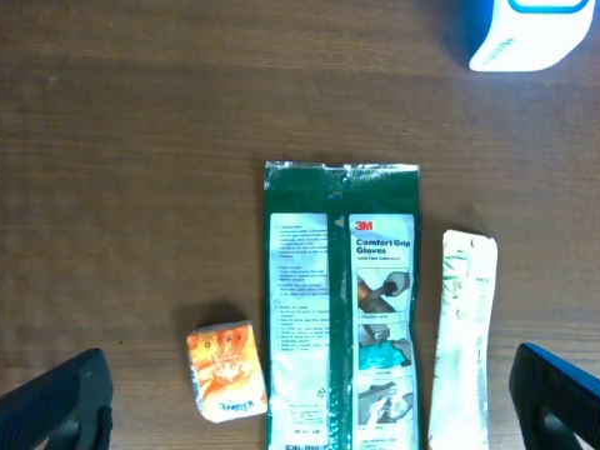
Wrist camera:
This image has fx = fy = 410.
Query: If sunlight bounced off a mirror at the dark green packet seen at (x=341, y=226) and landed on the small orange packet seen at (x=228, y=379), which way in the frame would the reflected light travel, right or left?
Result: Left.
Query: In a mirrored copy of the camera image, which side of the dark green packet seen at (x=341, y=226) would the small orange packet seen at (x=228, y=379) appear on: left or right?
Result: Right.
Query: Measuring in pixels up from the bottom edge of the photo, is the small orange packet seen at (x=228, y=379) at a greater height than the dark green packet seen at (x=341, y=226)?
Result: No.
